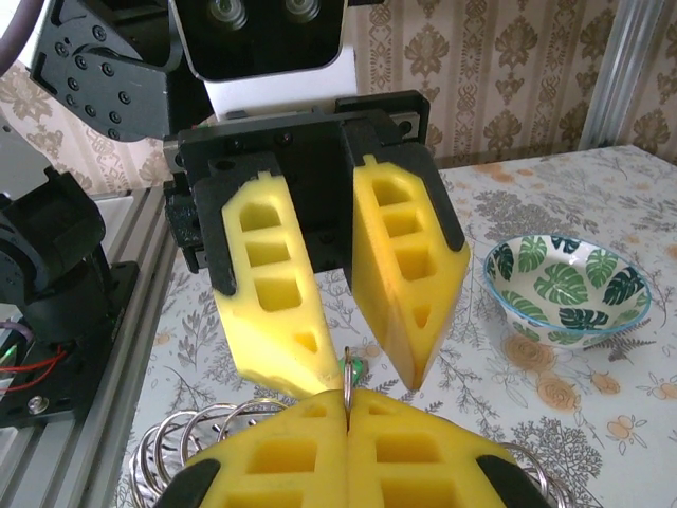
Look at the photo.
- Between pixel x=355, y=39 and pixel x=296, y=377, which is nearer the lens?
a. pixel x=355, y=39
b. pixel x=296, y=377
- b
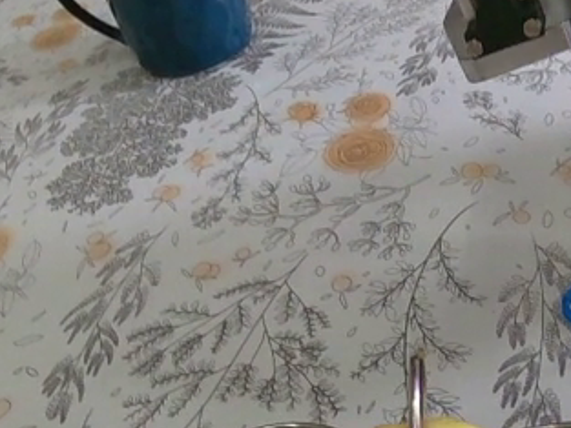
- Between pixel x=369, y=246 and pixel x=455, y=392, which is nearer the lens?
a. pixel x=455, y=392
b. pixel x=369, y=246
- a
